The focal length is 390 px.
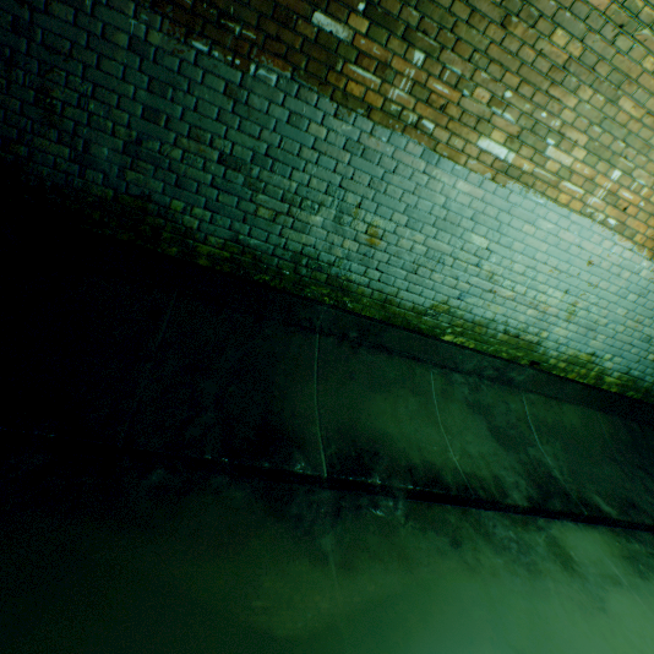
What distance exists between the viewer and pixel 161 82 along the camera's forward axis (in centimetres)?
263

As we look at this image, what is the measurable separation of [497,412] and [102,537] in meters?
3.56

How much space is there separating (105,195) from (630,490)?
5644 millimetres

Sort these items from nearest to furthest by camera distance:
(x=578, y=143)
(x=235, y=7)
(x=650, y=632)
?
1. (x=235, y=7)
2. (x=650, y=632)
3. (x=578, y=143)

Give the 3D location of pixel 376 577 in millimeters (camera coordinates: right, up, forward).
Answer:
(288, -1416, 2302)

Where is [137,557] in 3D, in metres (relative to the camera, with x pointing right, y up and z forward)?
(-0.88, -1.07, 1.92)

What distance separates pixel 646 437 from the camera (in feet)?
16.3

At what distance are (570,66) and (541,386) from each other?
3.25 m

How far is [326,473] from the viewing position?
2.66 meters

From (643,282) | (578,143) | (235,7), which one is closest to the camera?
(235,7)

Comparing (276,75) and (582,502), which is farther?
(582,502)

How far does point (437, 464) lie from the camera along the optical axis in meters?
3.20

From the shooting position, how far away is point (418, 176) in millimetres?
3216

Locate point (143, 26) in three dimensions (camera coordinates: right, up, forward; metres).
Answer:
(-1.17, 1.94, 2.46)

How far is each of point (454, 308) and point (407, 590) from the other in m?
2.51

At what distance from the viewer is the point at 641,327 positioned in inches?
178

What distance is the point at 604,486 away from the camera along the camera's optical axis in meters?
3.95

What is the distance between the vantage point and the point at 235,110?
9.10 feet

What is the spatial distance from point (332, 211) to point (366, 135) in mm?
646

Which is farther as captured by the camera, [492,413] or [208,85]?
[492,413]

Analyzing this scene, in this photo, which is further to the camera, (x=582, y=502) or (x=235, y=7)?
(x=582, y=502)

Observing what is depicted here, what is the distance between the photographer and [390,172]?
316 centimetres

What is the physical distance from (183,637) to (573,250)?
4265 millimetres
